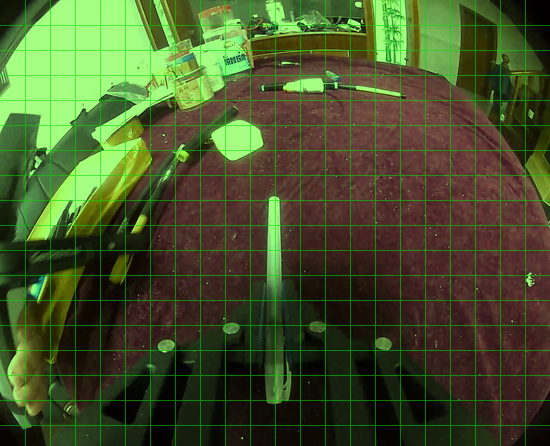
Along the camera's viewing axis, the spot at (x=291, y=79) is 378 mm out.
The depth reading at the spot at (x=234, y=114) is 277 mm.
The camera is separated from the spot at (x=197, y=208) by 185 mm.
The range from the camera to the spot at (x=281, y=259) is 135 mm.
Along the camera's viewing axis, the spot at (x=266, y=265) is 134 mm out.
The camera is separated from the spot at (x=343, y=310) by 115 mm.
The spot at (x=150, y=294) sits 141 mm from the camera.
